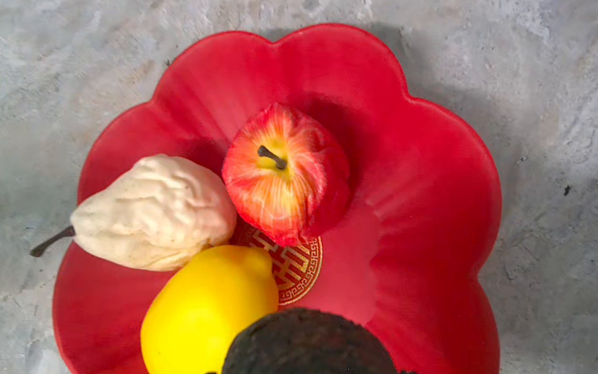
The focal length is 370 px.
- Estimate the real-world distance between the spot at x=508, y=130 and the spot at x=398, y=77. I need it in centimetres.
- Approx. 7.9 cm.
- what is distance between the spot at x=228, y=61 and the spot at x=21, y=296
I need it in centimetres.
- Approx. 25.0 cm.
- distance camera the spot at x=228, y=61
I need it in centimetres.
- Approx. 23.4 cm.
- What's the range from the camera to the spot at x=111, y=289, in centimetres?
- Approx. 24.0 cm.
